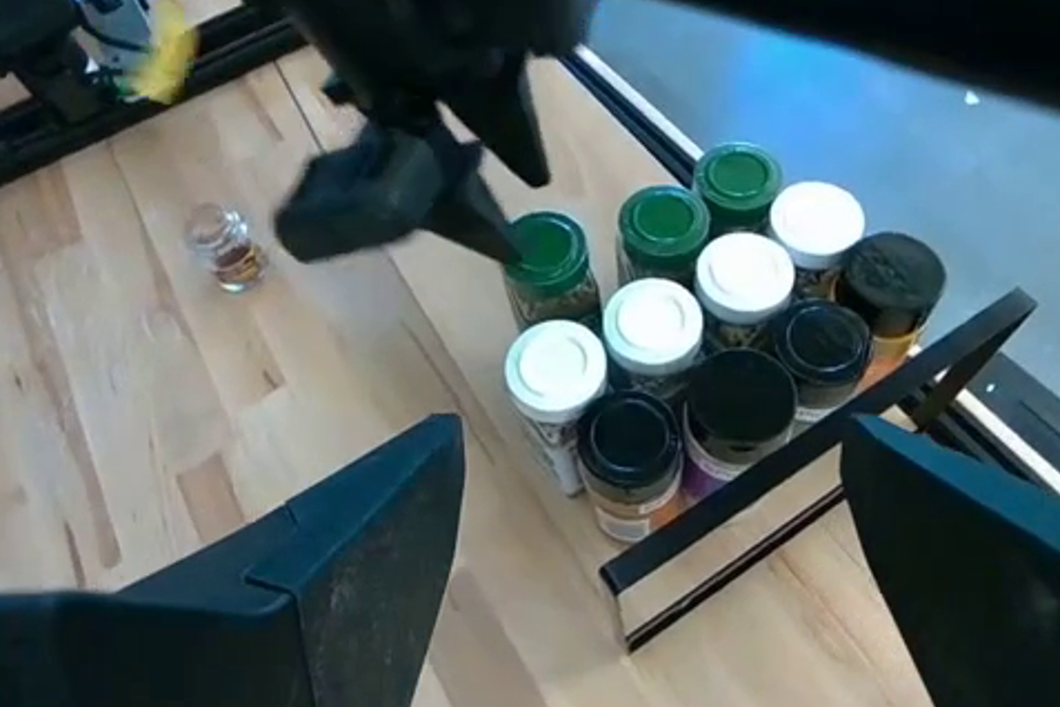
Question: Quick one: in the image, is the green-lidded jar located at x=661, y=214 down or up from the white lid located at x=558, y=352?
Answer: Up

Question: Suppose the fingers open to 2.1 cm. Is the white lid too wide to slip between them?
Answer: Yes

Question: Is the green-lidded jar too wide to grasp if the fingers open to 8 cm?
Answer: No

